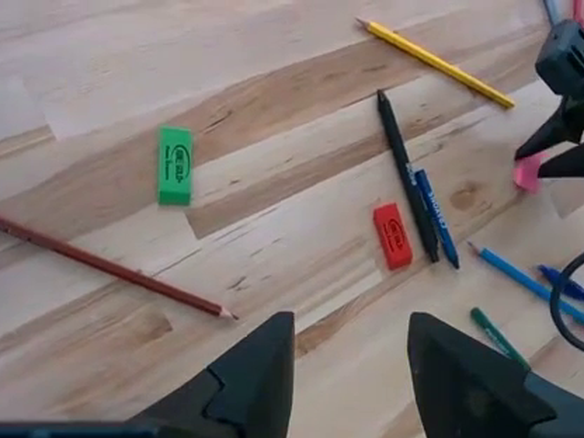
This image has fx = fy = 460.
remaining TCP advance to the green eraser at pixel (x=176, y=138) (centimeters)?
Around 20.3 centimeters forward.
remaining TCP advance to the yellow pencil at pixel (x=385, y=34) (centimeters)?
Around 31.0 centimeters forward.
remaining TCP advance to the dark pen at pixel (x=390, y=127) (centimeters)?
Around 27.7 centimeters forward.
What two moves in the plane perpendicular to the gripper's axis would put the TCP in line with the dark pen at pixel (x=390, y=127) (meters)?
The alignment correction needed for the dark pen at pixel (x=390, y=127) in the gripper's frame is 0.047 meters right and 0.029 meters up.
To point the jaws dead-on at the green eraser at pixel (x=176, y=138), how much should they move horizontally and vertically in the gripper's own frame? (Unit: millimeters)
Move the gripper 102 millimeters left and 27 millimeters up.
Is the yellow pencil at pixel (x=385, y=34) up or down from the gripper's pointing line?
Go up.
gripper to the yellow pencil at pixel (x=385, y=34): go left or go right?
Right for the yellow pencil at pixel (x=385, y=34).
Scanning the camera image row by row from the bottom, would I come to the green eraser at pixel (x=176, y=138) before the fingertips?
No.
